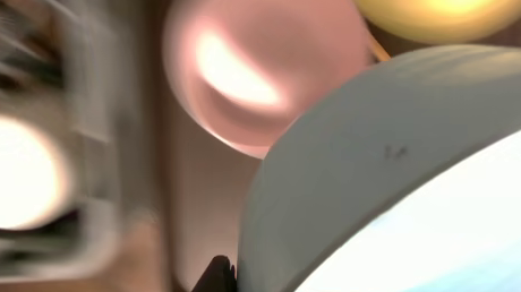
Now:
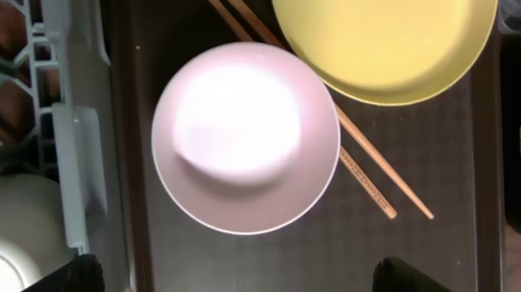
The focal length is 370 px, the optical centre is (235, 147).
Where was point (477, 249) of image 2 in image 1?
out of view
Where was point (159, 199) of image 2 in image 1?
[188, 126]
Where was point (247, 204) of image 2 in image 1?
[274, 131]
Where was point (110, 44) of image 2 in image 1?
out of view
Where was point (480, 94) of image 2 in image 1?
out of view
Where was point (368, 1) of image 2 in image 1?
out of view
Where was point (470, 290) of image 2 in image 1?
hidden
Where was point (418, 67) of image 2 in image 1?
out of view
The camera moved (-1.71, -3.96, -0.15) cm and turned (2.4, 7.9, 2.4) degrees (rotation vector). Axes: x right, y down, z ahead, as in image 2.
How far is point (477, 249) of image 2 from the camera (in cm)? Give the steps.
Same point in image 1: out of view, so can't triangulate
Estimated depth ≈ 31.2 cm
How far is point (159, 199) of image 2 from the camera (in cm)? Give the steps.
Same point in image 1: (188, 126)
Lens distortion: small
Corrected for the turn = (188, 126) rotated by (-2.4, -7.9, -2.4) degrees = (134, 144)
Shift in y = 144 - 199 = -55 px
Pixels from centre = 144 - 147 = -3 px
Depth = (focal length · move down - pixels from centre · move ahead) / shift = (370 · (-3.96) - (-3) · (-0.15)) / (-55) = (-1465.2 - 0.45) / (-55) = -1465.65 / (-55) = 26.6 cm
